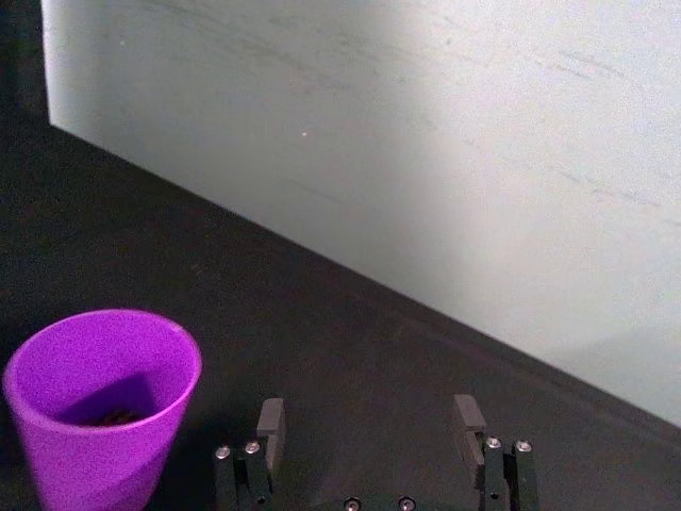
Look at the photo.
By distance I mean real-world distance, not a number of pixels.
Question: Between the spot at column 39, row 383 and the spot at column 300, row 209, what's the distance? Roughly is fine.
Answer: 64 cm

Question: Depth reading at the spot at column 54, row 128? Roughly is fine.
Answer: 53 cm

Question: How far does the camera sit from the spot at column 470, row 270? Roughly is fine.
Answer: 72 cm

